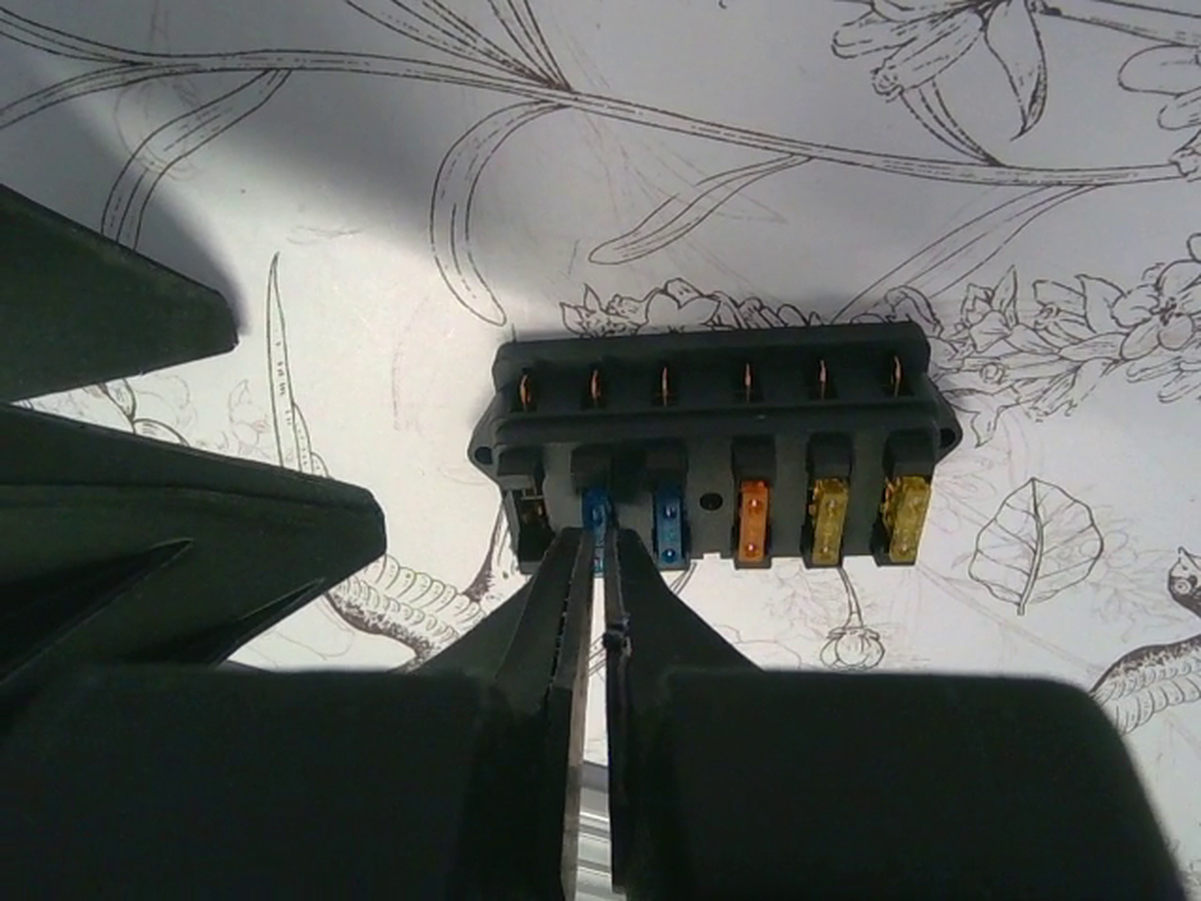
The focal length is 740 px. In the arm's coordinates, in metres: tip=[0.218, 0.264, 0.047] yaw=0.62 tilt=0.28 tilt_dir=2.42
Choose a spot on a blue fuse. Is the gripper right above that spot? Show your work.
Blue fuse: at (668, 498)
Spot straight below the gripper: (583, 509)
Error right in the picture ≈ 0.018 m
Error up in the picture ≈ 0.007 m
Picture right, in the arm's axes = (cos(yaw), sin(yaw)) = (cos(0.62), sin(0.62)) = (0.814, 0.581)
Picture up, in the arm's axes = (-sin(yaw), cos(yaw)) = (-0.581, 0.814)
Move = error right * picture right + error up * picture up = 0.018 * (0.814, 0.581) + 0.007 * (-0.581, 0.814) = (0.011, 0.016) m
New position = tip + move = (0.218, 0.264) + (0.011, 0.016) = (0.229, 0.280) m
Length of the move = sqrt(0.011^2 + 0.016^2) = 0.019 m
Lined up (within 0.02 m)? 0.019 < 0.02, so yes
